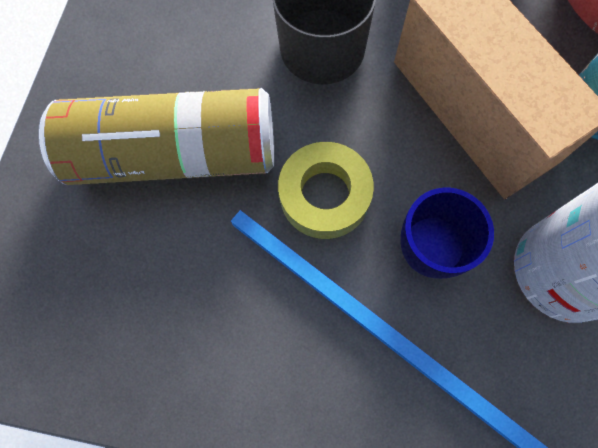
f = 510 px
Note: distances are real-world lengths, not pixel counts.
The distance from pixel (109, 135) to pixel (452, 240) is 21.9 centimeters.
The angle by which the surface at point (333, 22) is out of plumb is 90 degrees.
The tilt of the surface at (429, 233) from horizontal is 0 degrees.
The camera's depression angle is 74 degrees.
